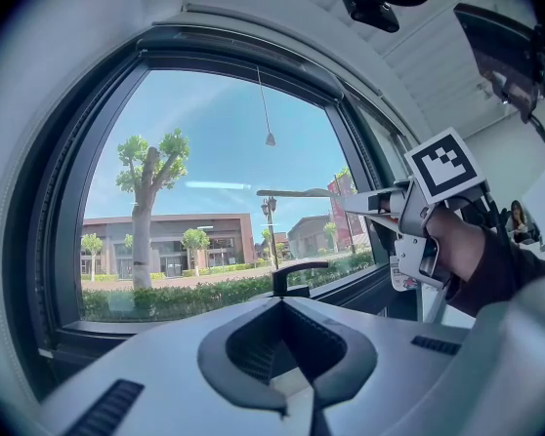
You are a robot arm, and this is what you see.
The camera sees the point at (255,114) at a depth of 45.2 centimetres.
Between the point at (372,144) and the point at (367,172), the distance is 12.7 centimetres.
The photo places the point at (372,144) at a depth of 47.1 centimetres.
